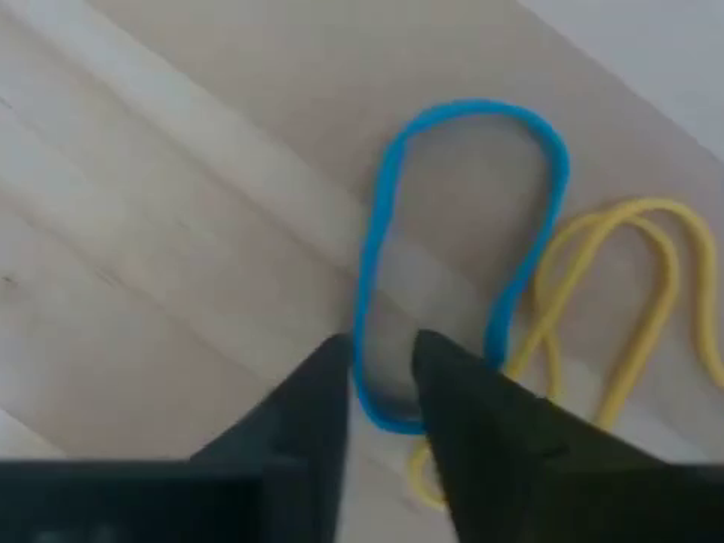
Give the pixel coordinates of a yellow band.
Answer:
(659, 317)

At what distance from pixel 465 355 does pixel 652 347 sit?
2.8cm

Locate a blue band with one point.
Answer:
(454,225)

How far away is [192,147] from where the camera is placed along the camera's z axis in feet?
0.236

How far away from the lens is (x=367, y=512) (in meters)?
0.089

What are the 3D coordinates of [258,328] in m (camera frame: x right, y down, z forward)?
(-0.016, 0.009, 0.076)

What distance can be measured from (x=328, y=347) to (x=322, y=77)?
0.043 m

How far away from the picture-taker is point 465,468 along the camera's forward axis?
0.071 metres

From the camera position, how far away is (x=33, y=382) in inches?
3.18

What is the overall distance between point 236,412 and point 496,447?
43 millimetres

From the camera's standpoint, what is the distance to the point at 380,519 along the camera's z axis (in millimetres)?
90

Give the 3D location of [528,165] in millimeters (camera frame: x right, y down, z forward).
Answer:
(23, -15, 71)

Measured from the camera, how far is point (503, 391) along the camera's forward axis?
0.240 ft

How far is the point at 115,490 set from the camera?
0.111 ft

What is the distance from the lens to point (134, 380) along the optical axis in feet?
0.263

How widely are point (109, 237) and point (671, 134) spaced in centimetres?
8.2
